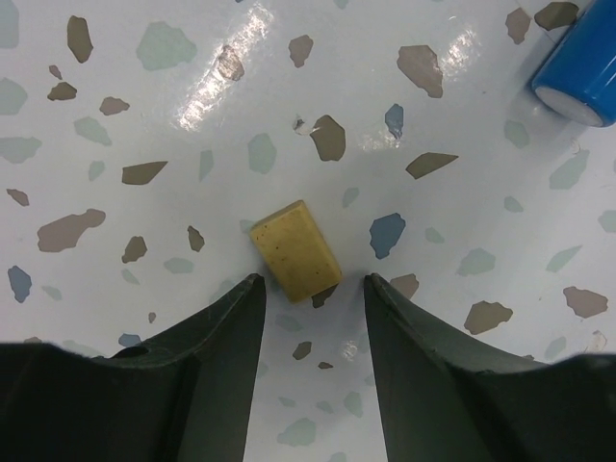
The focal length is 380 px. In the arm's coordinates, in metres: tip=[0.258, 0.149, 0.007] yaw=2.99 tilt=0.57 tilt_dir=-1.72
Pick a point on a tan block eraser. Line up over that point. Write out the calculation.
Tan block eraser: at (287, 238)
Where the gripper would land: (312, 282)
Error right in the image: about -0.008 m
Error up in the image: about 0.021 m
Image right, in the arm's axes = (cos(yaw), sin(yaw)) = (cos(2.99), sin(2.99)) = (-0.989, 0.151)
Image up, in the arm's axes = (-sin(yaw), cos(yaw)) = (-0.151, -0.989)
Move = error right * image right + error up * image up = -0.008 * (-0.989, 0.151) + 0.021 * (-0.151, -0.989) = (0.005, -0.022) m
New position = tip + move = (0.258, 0.149) + (0.005, -0.022) = (0.263, 0.127) m
Length of the move = sqrt(0.005^2 + (-0.022)^2) = 0.023 m
Lined up already (within 0.02 m)? 0.023 >= 0.02, so no
